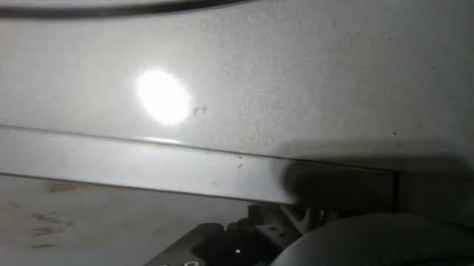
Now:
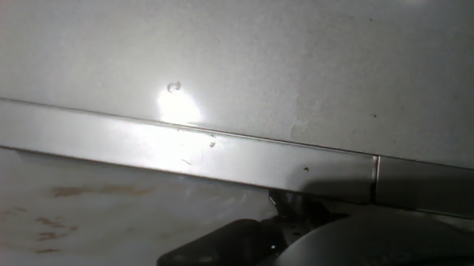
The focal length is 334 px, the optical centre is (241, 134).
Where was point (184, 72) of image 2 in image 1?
[208, 96]
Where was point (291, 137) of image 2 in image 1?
[315, 156]
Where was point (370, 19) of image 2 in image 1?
[389, 39]
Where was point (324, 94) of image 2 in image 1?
[346, 113]
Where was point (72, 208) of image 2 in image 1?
[69, 204]
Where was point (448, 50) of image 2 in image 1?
[460, 68]
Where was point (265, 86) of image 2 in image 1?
[289, 108]
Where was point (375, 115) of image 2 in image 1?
[392, 132]
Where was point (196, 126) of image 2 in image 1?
[223, 149]
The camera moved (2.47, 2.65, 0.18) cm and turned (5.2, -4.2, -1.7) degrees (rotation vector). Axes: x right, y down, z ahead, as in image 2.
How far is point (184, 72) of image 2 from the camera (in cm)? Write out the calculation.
Match in image 1: (208, 96)
Lens distortion: small
Without the rotation = (208, 96) rotated by (-5.2, 4.2, 1.7) degrees = (233, 126)
Shift in y = 126 - 72 = 54 px
Pixels from centre = 126 - 134 = -8 px
Depth = (focal length * move down - pixels from centre * move ahead) / shift = (334 * 2.65 - (-8) * 0.18) / 54 = (885.1 - (-1.44)) / 54 = 886.54 / 54 = 16.4 cm
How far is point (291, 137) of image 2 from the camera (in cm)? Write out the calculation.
Match in image 1: (315, 156)
Lens distortion: small
Without the rotation = (315, 156) rotated by (-5.2, 4.2, 1.7) degrees = (341, 190)
Shift in y = 190 - 137 = 53 px
Pixels from centre = 190 - 134 = 56 px
Depth = (focal length * move down - pixels from centre * move ahead) / shift = (334 * 2.65 - 56 * 0.18) / 53 = (885.1 - 10.08) / 53 = 875.02 / 53 = 16.5 cm
